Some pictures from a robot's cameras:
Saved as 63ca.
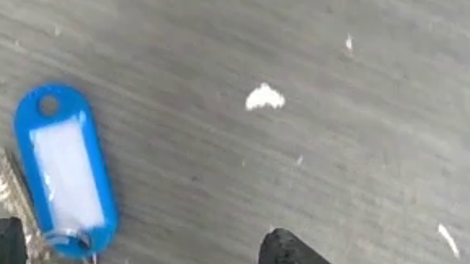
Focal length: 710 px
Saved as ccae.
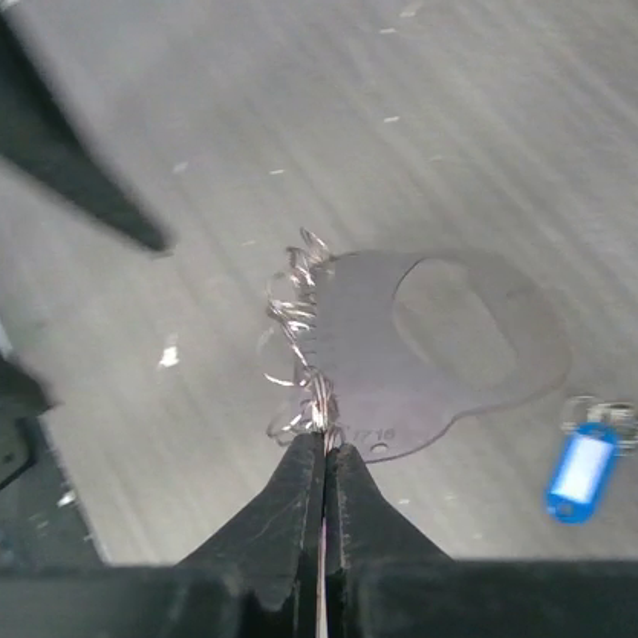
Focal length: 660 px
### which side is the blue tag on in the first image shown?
left

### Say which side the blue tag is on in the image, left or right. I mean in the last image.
right

